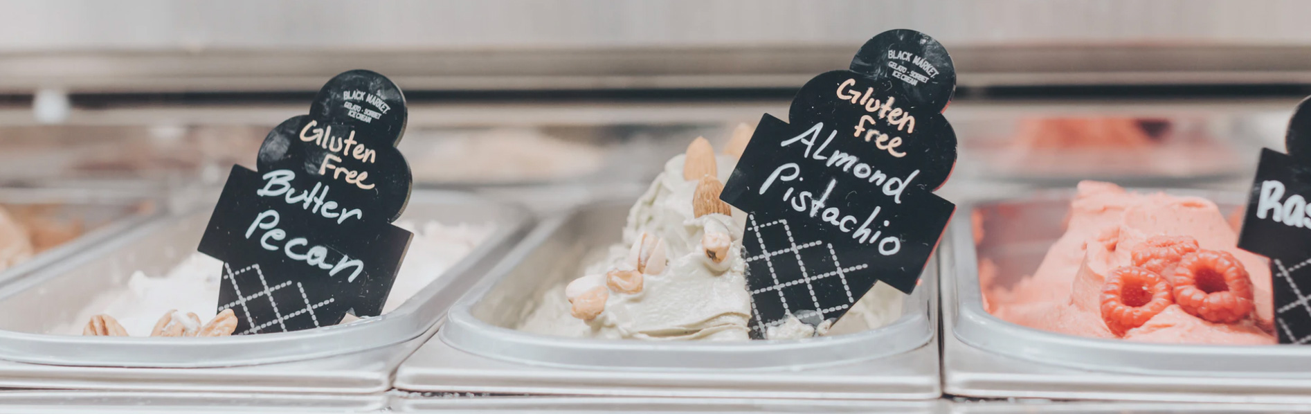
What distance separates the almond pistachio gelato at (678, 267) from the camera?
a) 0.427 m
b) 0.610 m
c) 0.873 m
a) 0.427 m
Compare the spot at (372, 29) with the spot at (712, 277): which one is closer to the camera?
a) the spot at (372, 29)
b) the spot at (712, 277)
b) the spot at (712, 277)
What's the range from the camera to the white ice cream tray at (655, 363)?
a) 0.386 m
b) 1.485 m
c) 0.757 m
a) 0.386 m
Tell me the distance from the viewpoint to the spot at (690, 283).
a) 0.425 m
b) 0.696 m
a) 0.425 m
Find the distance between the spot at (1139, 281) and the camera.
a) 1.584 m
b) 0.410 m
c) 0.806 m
b) 0.410 m
